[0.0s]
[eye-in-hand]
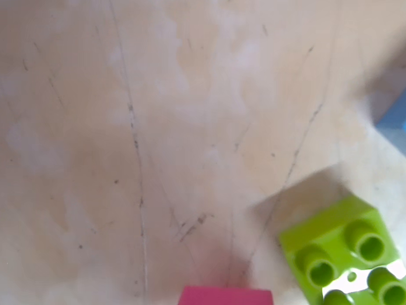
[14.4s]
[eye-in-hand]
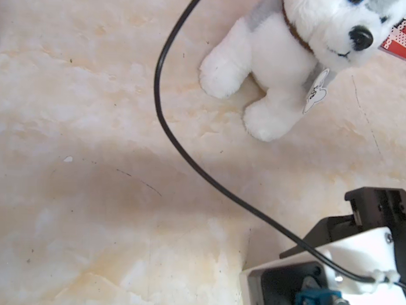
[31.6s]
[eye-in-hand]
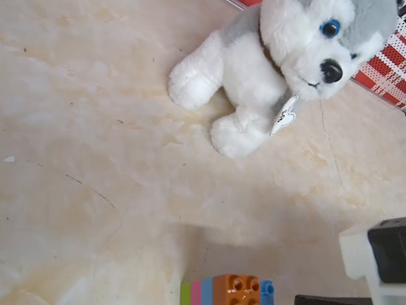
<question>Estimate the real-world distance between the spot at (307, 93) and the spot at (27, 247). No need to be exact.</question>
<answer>25 centimeters.</answer>
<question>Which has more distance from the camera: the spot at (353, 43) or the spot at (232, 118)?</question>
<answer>The spot at (232, 118).</answer>
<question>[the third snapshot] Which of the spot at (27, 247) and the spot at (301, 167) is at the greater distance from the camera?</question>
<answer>The spot at (301, 167).</answer>
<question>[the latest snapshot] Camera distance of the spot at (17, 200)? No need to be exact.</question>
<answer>23 centimeters.</answer>
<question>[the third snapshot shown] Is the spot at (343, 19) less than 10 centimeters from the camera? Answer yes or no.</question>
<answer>No.</answer>
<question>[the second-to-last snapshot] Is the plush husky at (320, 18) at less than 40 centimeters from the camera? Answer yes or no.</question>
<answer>Yes.</answer>
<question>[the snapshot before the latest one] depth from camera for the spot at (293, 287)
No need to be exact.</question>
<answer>13 centimeters.</answer>
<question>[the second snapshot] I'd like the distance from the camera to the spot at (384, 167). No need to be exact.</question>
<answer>45 centimeters.</answer>
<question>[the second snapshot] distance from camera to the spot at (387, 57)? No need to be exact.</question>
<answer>61 centimeters.</answer>
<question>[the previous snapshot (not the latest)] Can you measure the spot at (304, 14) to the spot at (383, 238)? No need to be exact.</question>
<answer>19 centimeters.</answer>
